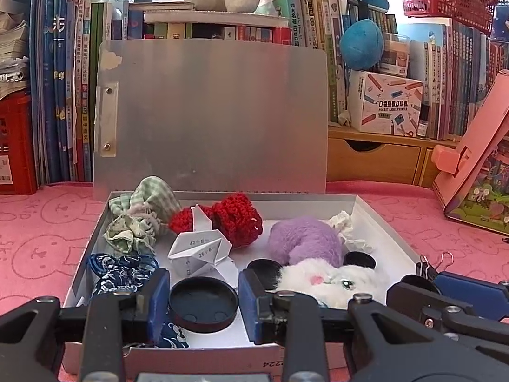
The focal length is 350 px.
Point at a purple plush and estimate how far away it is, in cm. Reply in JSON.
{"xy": [307, 239], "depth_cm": 30.8}
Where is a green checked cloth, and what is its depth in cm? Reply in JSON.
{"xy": [135, 220], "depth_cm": 29.7}
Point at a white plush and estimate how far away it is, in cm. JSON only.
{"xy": [326, 281], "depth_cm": 23.7}
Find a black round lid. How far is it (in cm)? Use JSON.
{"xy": [204, 306], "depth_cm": 15.0}
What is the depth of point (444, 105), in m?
0.492
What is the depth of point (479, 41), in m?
0.464
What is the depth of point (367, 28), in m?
0.432
